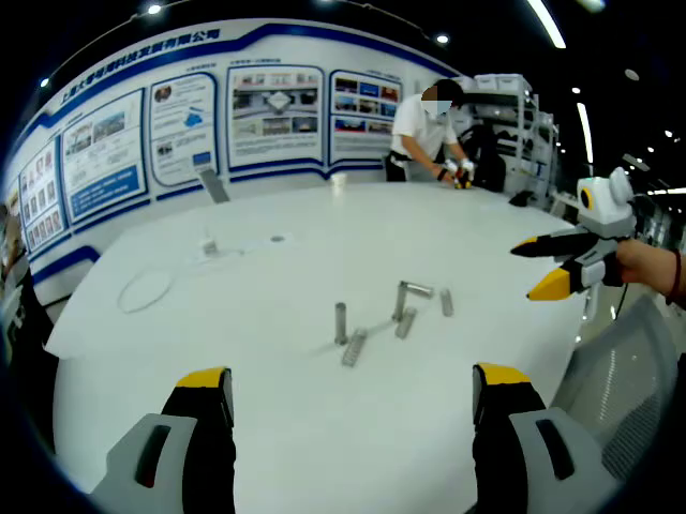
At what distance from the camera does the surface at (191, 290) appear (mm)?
That's 345 millimetres.

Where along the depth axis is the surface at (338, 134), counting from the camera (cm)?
I'd estimate 214.0 centimetres.

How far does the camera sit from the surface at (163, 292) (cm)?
That's 33.1 centimetres.

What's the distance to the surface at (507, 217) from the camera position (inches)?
32.8 inches, roughly.

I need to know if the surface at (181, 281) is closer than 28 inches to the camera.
yes

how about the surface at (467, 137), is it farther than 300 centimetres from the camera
no

